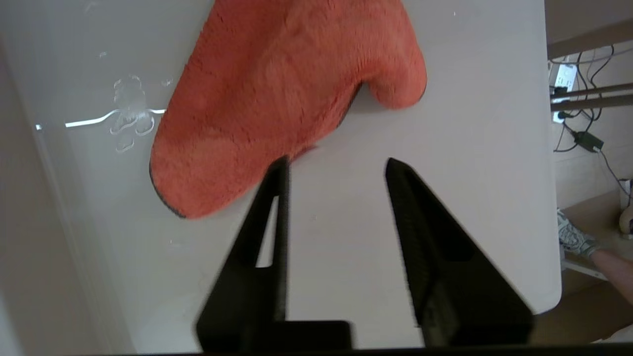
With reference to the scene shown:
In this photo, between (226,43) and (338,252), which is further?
(338,252)

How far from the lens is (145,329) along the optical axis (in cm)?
22.4

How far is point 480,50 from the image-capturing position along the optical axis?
0.840ft

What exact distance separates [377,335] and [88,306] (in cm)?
21.4

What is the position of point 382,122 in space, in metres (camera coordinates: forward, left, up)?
(0.245, -0.049, 0.044)

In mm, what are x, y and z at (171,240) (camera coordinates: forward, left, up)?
(221, 102, -43)

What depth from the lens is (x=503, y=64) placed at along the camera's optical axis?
26.2 centimetres

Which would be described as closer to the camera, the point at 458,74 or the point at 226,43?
the point at 226,43

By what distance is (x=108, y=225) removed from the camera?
212 millimetres

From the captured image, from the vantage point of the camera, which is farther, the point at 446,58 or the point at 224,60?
the point at 446,58

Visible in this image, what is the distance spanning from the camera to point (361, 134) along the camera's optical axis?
0.243 m

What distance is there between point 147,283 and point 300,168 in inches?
5.32

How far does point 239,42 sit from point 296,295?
182 millimetres

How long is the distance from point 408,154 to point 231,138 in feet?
0.458

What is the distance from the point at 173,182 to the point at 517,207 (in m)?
0.278

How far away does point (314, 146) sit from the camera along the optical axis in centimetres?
23.5

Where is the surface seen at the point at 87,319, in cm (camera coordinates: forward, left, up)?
(20.8, 15.3, -9.3)

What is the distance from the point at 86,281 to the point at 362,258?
196mm

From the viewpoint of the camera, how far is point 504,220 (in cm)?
27.6

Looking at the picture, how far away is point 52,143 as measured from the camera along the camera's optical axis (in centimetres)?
20.0

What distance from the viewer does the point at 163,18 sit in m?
0.205
